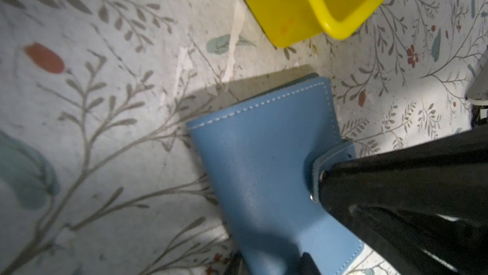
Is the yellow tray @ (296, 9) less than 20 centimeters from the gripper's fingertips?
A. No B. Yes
B

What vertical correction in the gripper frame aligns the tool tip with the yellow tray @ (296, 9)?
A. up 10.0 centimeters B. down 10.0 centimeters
A

